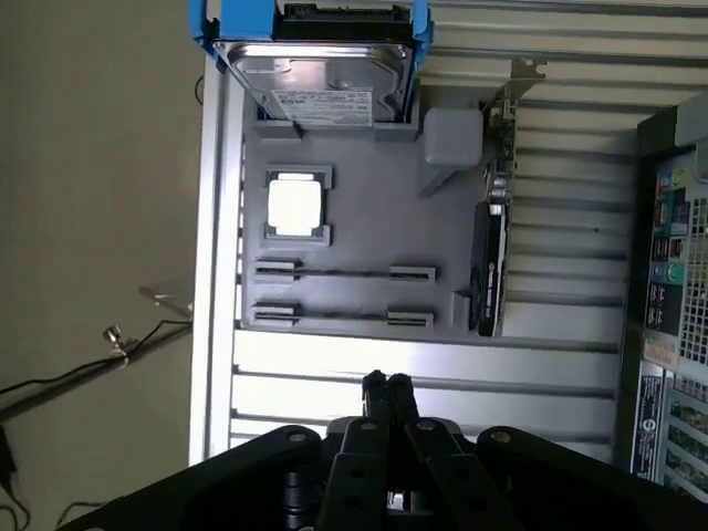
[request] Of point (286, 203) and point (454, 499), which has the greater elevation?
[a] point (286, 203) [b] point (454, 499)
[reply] b
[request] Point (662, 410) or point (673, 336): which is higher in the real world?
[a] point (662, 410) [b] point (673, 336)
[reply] b
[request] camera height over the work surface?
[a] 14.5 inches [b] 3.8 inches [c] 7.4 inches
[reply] a
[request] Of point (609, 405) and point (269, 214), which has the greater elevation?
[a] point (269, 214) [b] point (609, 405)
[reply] a
